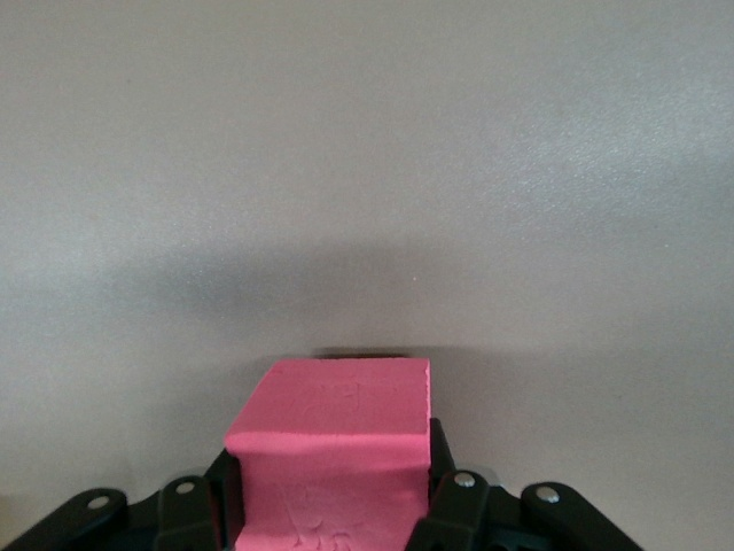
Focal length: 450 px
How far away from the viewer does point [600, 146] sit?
Around 17.5 centimetres
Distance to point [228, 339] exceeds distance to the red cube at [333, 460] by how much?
Around 8.0 centimetres
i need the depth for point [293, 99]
Around 18.8 centimetres
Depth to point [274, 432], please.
Around 12.5 centimetres
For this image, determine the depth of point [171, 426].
Around 21.3 centimetres
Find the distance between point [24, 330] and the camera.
Around 21.7 centimetres
